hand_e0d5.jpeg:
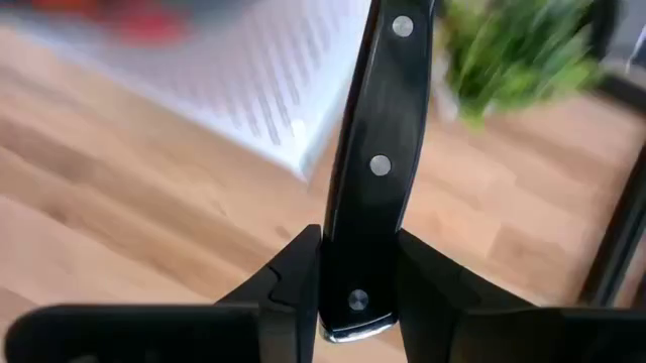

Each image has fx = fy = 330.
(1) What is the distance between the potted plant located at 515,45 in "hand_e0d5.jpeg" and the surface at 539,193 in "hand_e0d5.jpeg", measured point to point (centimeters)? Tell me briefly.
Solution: Just about 20.3 centimetres.
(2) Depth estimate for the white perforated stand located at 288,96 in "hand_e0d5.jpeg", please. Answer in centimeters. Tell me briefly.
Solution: It's 24.0 centimetres away.
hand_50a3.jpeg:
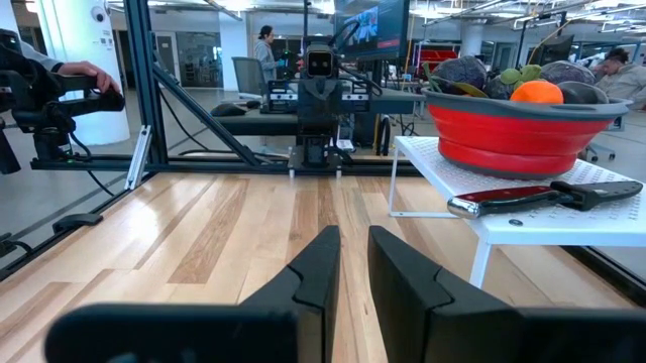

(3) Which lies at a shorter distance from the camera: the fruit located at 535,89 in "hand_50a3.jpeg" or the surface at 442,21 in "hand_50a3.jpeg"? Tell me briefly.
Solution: The fruit located at 535,89 in "hand_50a3.jpeg", it seems.
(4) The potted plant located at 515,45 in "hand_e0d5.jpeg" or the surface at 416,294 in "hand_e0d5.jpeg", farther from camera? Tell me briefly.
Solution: The potted plant located at 515,45 in "hand_e0d5.jpeg" is the more distant one.
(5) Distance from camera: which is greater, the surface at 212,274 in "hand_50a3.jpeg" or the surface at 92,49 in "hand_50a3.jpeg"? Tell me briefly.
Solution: The surface at 92,49 in "hand_50a3.jpeg", by depth.
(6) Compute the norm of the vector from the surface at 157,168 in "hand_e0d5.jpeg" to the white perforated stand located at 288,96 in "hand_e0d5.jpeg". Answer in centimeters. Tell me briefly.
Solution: roughly 21.7 centimetres
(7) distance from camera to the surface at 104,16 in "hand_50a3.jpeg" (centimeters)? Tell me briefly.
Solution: Around 375.8 centimetres.
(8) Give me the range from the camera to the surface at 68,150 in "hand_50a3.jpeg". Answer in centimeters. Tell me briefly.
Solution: 77.8 centimetres or so.
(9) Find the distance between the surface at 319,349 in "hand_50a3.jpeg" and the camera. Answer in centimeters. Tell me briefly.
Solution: The depth is 5.5 centimetres.
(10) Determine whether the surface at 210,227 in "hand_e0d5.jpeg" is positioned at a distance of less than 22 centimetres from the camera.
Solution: No.
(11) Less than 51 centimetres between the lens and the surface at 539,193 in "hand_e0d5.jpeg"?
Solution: Yes.
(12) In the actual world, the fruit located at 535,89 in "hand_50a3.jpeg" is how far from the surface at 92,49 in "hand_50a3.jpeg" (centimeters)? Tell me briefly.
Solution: My estimate is 469.4 centimetres.
